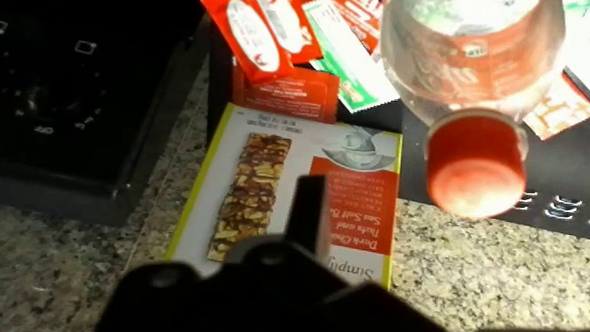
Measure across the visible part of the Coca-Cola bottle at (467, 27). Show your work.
Physical size ≈ 7.4 cm
Edge pixels: (381, 27), (565, 27)
Size in the image = 565 − 381 = 184 px
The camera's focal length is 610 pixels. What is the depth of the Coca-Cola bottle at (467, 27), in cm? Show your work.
Distance = focal length × physical size ÷ size in the image = 610 × 7.4 ÷ 184 = 24.5 cm
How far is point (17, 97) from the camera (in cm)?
47.6
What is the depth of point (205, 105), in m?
0.613
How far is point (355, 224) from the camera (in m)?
0.397
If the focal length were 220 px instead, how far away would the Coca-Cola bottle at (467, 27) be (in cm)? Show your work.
Distance = focal length × physical size ÷ size in the image = 220 × 7.4 ÷ 184 = 8.8 cm
